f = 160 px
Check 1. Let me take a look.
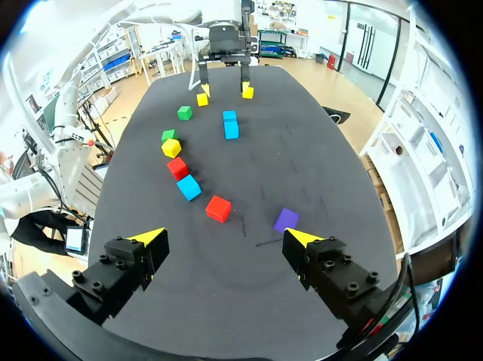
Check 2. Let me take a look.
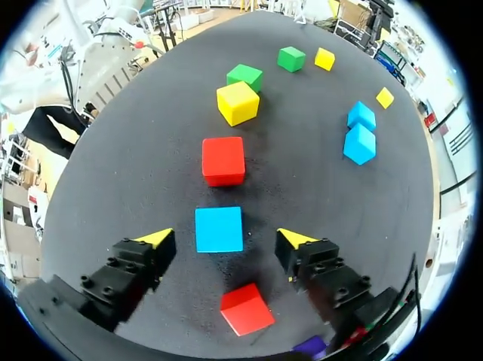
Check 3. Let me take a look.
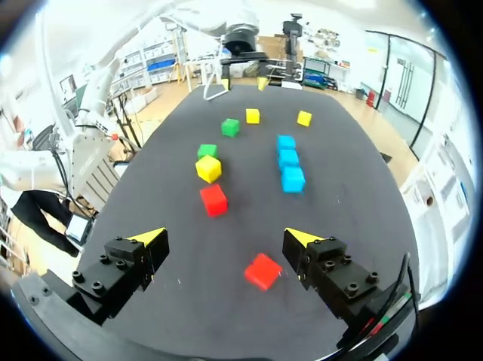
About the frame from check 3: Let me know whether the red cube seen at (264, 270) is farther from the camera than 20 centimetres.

No

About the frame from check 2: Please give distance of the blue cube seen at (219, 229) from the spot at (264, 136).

Approximately 10.0 centimetres

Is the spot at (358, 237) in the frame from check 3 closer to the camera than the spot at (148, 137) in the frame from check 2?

No

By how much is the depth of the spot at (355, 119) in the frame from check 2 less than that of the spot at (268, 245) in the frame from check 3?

5.6 centimetres

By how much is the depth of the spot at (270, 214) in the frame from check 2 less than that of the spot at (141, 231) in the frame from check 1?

12.4 centimetres

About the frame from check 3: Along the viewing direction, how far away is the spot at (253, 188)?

Approximately 26.5 centimetres

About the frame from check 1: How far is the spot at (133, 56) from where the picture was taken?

Approximately 268.0 centimetres

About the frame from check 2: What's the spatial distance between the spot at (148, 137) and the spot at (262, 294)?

Approximately 19.2 centimetres

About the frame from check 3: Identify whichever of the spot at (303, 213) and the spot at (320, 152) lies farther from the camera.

The spot at (320, 152)

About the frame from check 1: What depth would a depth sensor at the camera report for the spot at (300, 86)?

Approximately 54.5 centimetres

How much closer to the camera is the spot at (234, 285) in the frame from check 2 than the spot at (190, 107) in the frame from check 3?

39.4 centimetres

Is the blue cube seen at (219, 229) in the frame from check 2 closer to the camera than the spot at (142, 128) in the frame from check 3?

Yes

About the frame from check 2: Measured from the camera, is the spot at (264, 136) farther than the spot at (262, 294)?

Yes

